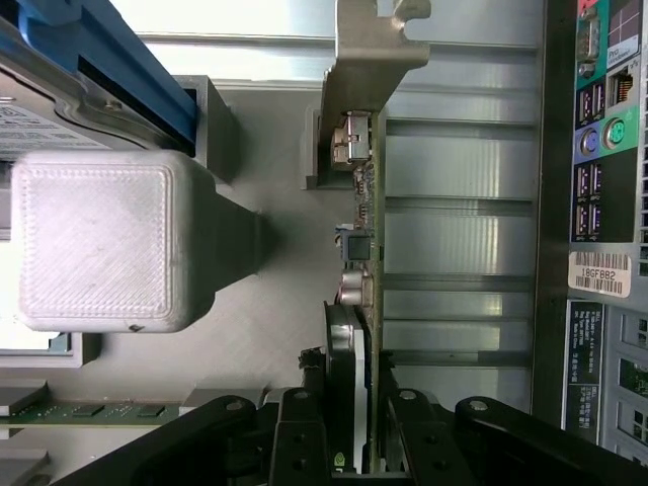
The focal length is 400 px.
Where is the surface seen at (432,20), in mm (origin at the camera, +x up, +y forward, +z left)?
(117, 203, -57)

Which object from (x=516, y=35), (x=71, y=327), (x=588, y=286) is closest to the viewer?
(x=71, y=327)

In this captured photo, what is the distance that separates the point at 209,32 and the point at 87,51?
0.136 metres

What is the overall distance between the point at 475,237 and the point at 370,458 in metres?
0.127

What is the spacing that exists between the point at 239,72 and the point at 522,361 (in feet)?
0.692

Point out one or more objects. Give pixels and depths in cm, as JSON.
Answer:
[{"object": "grey printed block", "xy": [102, 238], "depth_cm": 5.9}, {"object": "gpu", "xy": [363, 254], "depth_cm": 12.9}]

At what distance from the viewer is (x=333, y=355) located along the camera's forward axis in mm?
123

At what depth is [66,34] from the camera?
0.077 m

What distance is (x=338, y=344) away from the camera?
12.4 centimetres

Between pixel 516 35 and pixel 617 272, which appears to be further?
pixel 516 35

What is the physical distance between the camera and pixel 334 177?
0.190m

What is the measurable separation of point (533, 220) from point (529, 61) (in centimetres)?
8.3

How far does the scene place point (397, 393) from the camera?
0.113 metres

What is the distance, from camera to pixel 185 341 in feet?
0.660

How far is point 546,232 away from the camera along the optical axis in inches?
7.49

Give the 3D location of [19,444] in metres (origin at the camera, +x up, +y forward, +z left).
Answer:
(-0.100, 0.199, 0.153)

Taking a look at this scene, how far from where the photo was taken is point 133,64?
10.6 cm
